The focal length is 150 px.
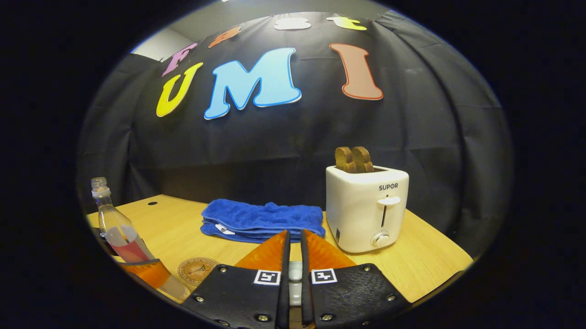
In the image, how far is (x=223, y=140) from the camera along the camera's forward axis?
0.44 meters

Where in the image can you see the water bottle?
[120, 235]

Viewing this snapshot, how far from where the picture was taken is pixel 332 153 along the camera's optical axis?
0.41 meters

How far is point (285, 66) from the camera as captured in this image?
0.39 metres

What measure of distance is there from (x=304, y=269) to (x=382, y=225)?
18.1 centimetres

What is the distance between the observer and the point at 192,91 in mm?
431

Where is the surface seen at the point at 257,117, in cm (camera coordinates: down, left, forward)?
(-17.6, 11.1, 41.7)

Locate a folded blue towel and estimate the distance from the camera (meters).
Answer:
(263, 221), 0.321 meters

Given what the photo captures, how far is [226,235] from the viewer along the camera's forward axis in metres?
0.28

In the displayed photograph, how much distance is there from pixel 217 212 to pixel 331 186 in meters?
0.32

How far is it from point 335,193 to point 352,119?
27.7 centimetres

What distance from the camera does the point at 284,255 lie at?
0.09m

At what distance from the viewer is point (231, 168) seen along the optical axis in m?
0.45

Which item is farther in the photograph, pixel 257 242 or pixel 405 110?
pixel 405 110

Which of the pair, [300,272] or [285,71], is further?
[285,71]

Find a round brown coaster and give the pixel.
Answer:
[198,269]

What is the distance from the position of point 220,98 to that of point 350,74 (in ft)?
1.54

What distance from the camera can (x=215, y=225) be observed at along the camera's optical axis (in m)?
0.30

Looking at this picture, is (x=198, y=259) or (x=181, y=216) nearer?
(x=198, y=259)

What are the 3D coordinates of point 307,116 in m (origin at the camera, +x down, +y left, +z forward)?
(-0.173, -0.041, 0.404)

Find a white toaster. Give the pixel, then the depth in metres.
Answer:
[366, 208], 0.189 metres
